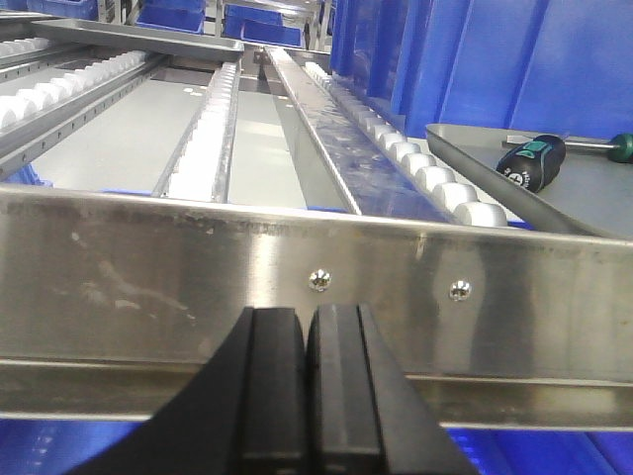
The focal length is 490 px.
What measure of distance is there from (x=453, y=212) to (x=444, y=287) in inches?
4.22

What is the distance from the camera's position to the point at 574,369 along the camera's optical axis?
0.708 ft

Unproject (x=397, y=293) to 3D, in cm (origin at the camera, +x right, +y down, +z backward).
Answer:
(3.6, 3.1, -19.5)

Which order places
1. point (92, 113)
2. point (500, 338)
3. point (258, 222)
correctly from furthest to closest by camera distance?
point (92, 113)
point (500, 338)
point (258, 222)

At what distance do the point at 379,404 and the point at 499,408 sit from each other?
0.17m

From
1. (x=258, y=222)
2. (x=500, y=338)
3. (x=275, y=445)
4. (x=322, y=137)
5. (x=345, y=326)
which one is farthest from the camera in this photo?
(x=322, y=137)

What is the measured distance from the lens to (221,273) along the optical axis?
18.2cm

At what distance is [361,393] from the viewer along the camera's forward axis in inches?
3.10

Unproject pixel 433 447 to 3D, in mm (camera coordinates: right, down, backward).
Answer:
(17, 32, -67)

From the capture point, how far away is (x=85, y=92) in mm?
488

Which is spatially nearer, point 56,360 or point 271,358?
point 271,358

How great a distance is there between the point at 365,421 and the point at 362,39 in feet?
2.03

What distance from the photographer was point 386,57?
0.53 meters

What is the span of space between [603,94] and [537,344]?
12.81 inches

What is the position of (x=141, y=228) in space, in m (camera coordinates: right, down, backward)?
(-0.058, 0.004, -0.173)

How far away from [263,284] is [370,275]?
1.65 inches

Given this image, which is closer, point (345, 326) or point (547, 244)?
point (345, 326)

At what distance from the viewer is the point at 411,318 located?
0.20m

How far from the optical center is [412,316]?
19.8cm

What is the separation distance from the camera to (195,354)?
18.7 centimetres

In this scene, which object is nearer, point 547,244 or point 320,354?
point 320,354

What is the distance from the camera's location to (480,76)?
42.1cm
